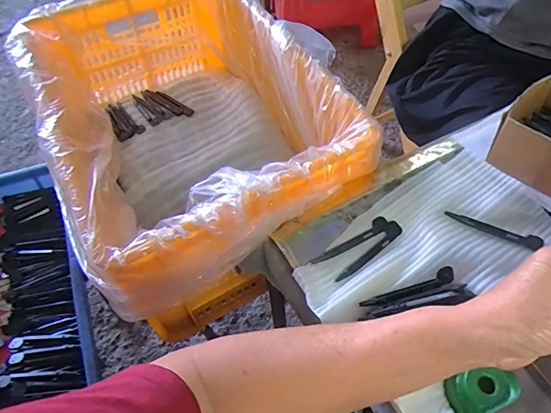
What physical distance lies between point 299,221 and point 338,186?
0.068 meters

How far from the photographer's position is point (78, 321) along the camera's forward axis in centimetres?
57.2

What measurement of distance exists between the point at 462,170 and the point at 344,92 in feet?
0.545

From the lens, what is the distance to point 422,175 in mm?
489

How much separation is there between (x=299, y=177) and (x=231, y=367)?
0.759 ft

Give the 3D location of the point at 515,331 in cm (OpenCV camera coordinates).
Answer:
(14.5, 7.6, 25.5)

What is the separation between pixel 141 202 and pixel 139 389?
43.2 centimetres

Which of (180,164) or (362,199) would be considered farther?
(180,164)

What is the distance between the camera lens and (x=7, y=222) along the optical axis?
0.672m

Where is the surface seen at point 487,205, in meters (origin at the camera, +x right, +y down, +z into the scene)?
(0.229, -0.001, 0.454)

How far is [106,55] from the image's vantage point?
69.8cm

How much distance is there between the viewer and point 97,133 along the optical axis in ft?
2.017

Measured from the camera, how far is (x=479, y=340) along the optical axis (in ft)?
0.860

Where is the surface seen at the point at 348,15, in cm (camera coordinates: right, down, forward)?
(24.1, -63.5, 139.5)

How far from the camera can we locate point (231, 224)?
1.387 feet

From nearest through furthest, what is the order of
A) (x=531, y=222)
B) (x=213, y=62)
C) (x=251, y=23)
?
(x=531, y=222) → (x=251, y=23) → (x=213, y=62)

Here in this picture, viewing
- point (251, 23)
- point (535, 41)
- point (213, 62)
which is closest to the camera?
point (251, 23)

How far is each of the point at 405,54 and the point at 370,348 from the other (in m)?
0.699

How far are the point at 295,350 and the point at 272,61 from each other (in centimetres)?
45.8

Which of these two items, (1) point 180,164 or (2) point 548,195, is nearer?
(2) point 548,195

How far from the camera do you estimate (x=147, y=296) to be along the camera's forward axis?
1.498 ft

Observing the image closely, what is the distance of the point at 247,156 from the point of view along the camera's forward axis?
26.67 inches
